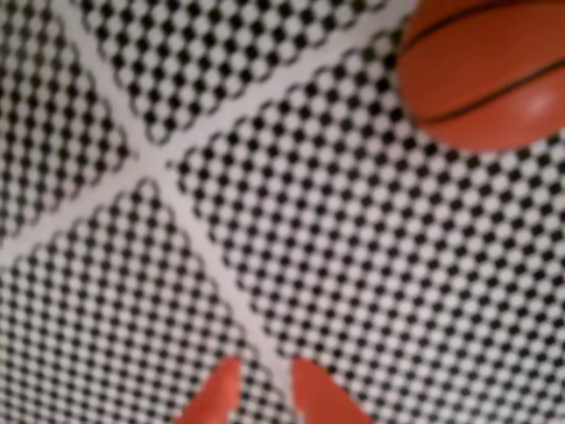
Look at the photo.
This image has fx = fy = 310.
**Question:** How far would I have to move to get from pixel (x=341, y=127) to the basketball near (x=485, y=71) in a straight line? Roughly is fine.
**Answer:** around 67 mm

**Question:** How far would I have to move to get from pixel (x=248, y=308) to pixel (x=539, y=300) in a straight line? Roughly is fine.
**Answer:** around 134 mm

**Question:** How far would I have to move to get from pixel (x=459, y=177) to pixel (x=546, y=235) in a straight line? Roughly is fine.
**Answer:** around 47 mm

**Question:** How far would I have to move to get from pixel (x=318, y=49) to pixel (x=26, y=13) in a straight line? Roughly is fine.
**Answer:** around 129 mm

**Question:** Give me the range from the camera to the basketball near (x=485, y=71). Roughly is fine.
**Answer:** around 76 mm

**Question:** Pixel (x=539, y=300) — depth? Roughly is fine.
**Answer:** around 138 mm

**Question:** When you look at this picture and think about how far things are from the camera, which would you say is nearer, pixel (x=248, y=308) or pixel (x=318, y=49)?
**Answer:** pixel (x=318, y=49)

